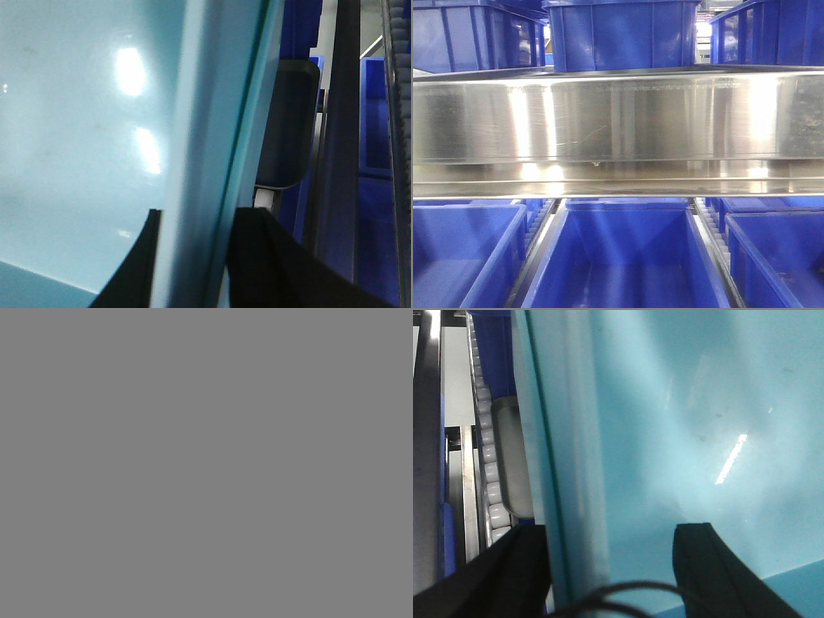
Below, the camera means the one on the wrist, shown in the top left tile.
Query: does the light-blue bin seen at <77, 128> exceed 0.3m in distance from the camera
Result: No
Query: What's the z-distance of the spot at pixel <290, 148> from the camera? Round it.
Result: Maybe 0.40m.
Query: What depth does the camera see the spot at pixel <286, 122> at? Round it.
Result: Somewhere near 0.42m.
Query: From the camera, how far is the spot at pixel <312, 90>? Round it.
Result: Somewhere near 0.45m.
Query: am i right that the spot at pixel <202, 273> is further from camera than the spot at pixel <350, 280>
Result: No
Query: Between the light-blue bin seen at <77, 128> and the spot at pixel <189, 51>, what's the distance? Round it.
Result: ~0.14m
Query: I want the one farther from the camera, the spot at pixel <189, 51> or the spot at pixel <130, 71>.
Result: The spot at pixel <130, 71>, I'd say.
